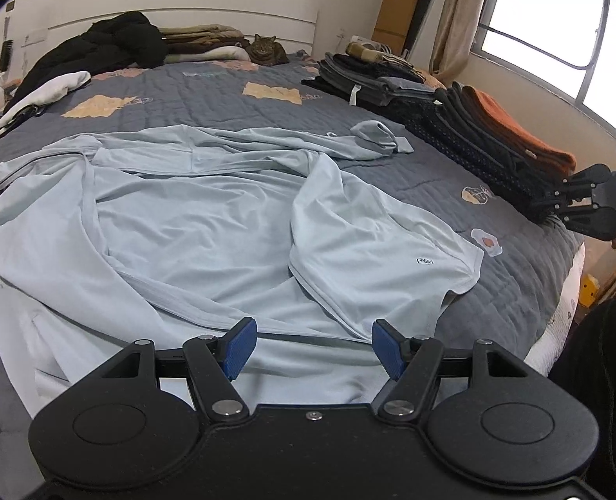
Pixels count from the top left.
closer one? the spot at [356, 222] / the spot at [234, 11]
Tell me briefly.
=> That's the spot at [356, 222].
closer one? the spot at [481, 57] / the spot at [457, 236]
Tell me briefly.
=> That's the spot at [457, 236].
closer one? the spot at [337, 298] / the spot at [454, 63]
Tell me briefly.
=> That's the spot at [337, 298].
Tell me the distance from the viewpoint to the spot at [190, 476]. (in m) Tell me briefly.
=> Approximately 0.037 metres.
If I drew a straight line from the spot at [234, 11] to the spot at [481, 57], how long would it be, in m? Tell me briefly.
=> Approximately 1.544 metres.
